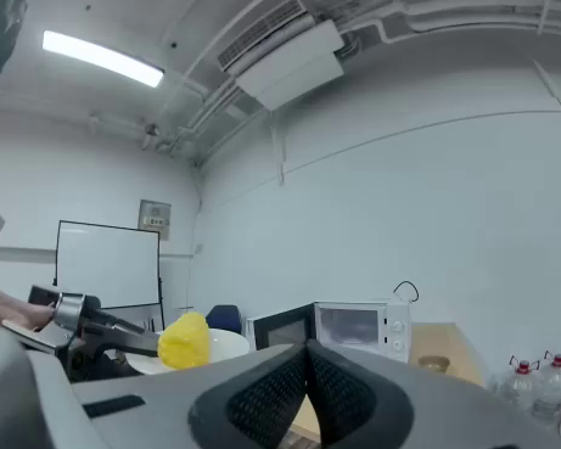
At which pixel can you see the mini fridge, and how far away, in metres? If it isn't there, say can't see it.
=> can't see it
